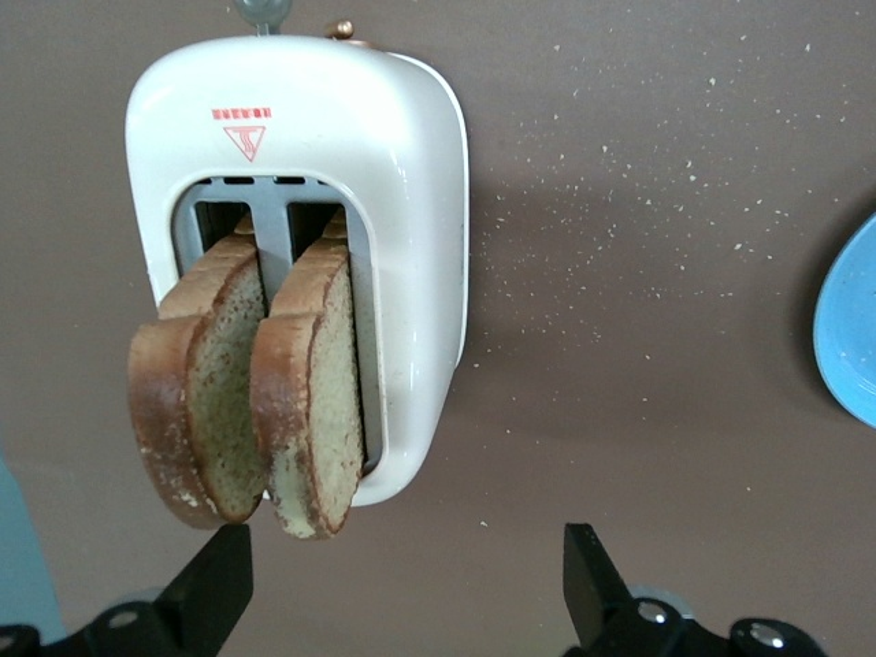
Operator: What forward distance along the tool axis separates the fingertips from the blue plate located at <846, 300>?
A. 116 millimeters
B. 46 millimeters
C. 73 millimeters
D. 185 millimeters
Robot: D. 185 millimeters
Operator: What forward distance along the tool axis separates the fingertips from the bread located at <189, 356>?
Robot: 19 millimeters.
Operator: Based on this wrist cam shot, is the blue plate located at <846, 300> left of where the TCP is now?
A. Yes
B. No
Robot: B. No
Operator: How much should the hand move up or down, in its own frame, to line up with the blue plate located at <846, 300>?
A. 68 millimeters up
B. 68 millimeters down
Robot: A. 68 millimeters up
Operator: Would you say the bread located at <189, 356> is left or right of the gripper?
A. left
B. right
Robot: A. left
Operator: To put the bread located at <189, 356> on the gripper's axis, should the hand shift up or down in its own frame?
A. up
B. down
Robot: A. up
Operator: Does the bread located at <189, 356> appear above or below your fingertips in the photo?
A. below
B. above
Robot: B. above
